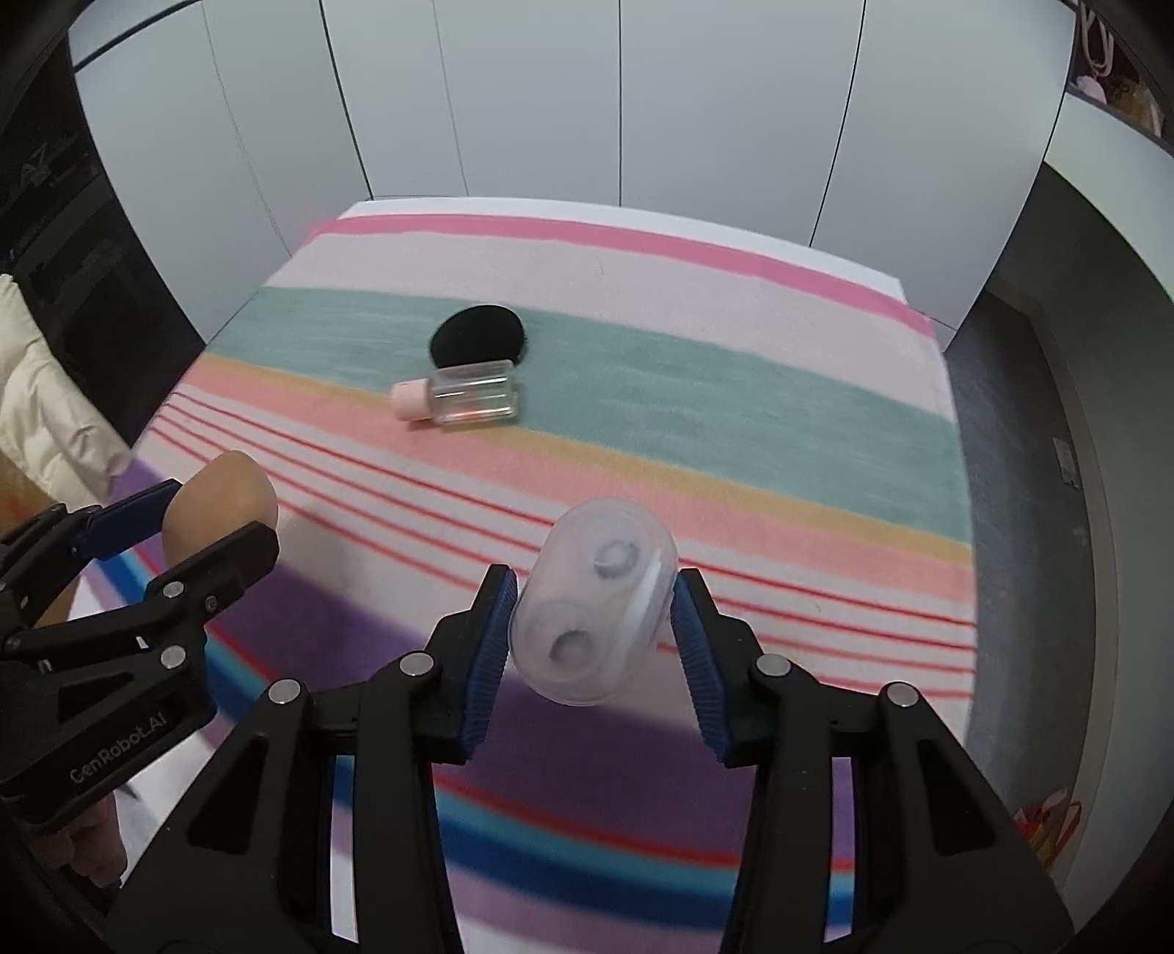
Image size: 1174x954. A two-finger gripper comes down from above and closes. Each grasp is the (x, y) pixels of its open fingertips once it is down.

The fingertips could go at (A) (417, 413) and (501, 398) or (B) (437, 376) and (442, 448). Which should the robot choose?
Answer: B

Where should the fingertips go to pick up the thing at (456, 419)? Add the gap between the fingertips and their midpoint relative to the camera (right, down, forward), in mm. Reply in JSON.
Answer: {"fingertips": [[390, 419], [530, 385]], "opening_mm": 76, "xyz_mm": [-66, -31, 222]}

